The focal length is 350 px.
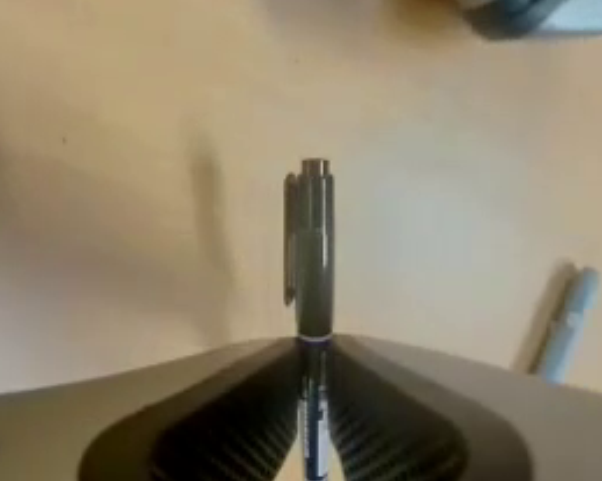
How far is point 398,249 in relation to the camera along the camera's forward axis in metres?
0.155

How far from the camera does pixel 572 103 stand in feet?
0.519

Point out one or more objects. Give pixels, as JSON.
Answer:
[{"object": "slim dark pen", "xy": [310, 263]}]

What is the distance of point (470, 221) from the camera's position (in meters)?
0.158

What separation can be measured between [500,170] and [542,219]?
4.5cm

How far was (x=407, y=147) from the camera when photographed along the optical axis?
144 mm

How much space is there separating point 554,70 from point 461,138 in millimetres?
80

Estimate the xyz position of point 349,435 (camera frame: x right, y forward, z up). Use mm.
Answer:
(14, 107, -62)

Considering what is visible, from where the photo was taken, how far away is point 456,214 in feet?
0.510

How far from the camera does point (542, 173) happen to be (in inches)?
6.41

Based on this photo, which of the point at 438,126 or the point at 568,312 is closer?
the point at 438,126

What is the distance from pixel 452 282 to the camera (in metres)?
0.164

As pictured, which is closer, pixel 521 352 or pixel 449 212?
pixel 449 212

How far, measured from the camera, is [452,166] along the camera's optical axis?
0.149 m

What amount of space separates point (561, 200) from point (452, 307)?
9.1 cm

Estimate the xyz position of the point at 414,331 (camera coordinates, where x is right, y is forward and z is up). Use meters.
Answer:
(0.054, 0.168, -0.045)

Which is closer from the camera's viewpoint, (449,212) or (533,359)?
(449,212)
